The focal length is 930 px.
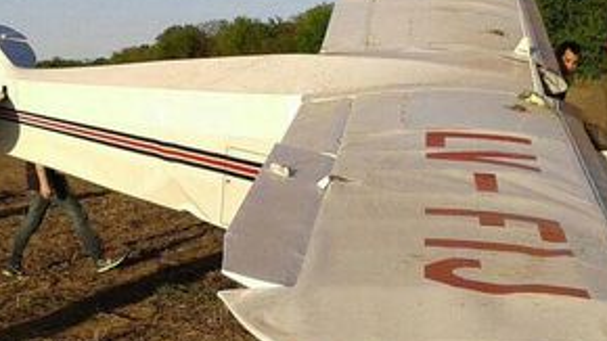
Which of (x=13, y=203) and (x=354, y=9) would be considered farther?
(x=13, y=203)

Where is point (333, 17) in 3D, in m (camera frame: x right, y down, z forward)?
(0.32, -1.60, 9.86)

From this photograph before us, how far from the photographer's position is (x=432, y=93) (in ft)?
20.5

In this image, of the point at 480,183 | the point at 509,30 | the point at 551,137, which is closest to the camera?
the point at 480,183

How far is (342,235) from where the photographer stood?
374cm

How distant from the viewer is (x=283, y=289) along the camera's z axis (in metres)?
3.25

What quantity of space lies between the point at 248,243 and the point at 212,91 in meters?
3.59

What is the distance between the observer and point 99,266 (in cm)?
918

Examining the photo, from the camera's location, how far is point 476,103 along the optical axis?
5.88 metres

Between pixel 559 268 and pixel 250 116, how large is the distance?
12.9ft

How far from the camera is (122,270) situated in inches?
363

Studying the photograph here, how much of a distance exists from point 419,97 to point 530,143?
1330mm

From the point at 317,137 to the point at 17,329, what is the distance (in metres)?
3.19

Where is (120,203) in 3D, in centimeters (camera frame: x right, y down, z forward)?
(-263, 49, 1347)

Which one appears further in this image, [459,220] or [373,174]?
[373,174]

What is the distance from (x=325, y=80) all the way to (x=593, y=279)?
12.7ft

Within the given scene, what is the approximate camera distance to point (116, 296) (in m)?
8.25

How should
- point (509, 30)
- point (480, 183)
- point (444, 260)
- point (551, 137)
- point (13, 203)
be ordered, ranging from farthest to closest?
point (13, 203)
point (509, 30)
point (551, 137)
point (480, 183)
point (444, 260)

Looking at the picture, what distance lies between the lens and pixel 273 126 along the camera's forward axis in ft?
22.4

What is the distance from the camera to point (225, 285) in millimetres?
8190

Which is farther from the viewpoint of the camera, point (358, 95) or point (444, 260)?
point (358, 95)

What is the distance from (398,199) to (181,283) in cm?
491

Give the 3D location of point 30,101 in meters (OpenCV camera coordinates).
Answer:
(-2.35, -0.59, 8.15)
